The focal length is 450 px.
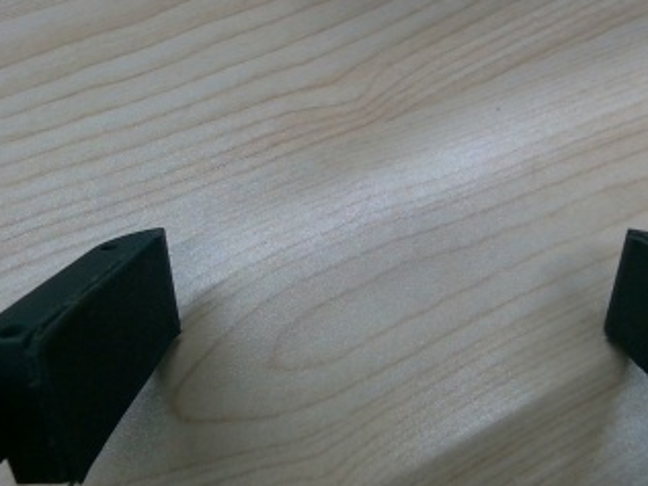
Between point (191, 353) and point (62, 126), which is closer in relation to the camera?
point (191, 353)

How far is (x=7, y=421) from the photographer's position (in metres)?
0.06

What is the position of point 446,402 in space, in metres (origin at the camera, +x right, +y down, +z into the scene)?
(0.025, 0.033, 0.089)

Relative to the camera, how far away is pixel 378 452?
8.7 centimetres

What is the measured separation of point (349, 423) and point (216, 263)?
0.152ft

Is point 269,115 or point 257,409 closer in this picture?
point 257,409

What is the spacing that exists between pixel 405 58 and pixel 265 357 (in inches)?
3.60

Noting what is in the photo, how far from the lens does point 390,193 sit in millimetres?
110

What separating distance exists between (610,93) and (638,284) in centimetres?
7.1

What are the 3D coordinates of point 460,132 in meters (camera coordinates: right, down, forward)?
(0.036, -0.029, 0.116)

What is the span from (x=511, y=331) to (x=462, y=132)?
0.175ft

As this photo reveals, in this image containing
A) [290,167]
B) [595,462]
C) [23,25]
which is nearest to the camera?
[595,462]

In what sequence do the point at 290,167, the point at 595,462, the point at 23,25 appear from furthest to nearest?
the point at 23,25 > the point at 290,167 > the point at 595,462

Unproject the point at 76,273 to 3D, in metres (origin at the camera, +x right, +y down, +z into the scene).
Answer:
(-0.037, 0.005, 0.070)

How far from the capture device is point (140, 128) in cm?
12.2

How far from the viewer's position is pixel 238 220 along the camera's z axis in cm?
10.9

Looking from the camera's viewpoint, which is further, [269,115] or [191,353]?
[269,115]

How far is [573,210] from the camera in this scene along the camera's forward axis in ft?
0.34

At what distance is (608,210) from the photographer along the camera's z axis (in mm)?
104

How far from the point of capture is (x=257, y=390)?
3.66 inches

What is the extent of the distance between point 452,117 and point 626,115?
4.8 cm

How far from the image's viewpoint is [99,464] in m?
0.09
